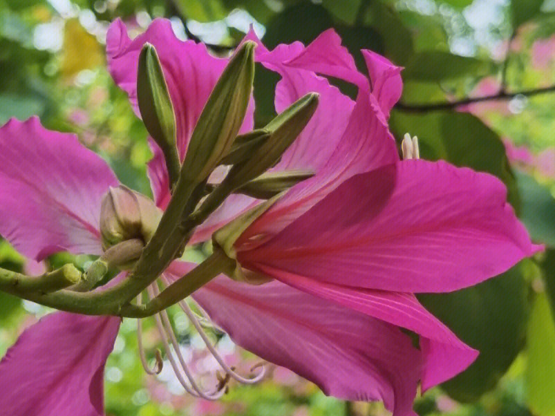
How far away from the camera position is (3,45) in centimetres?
77

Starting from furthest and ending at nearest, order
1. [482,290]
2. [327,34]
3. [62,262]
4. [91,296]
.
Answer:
[62,262] > [482,290] > [327,34] > [91,296]

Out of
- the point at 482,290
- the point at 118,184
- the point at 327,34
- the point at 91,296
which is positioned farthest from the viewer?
the point at 482,290

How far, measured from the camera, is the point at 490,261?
0.25 metres

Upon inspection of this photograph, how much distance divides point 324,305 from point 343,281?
31 mm

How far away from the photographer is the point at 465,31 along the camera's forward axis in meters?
2.12

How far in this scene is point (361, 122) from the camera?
0.23 meters

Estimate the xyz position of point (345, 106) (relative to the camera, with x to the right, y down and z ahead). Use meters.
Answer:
(0.02, -0.04, 0.28)

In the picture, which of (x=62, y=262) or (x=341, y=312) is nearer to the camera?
(x=341, y=312)

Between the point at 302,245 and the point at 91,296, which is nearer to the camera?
the point at 91,296

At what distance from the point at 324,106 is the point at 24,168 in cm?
13

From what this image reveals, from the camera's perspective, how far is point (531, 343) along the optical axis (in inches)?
23.3

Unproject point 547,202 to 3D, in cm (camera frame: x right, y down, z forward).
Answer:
(18, 0, 51)

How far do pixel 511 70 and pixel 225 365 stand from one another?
1022 mm

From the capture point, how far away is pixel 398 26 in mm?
487

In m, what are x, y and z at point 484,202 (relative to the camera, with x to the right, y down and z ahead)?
(0.07, 0.00, 0.24)

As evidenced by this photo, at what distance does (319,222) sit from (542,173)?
6.09ft

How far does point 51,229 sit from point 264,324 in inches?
4.3

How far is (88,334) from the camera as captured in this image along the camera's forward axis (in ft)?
1.04

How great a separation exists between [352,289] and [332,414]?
5.64 feet

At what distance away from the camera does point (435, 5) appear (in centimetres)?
73

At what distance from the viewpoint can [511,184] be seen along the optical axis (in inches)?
17.4

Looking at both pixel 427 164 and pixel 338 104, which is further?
pixel 338 104
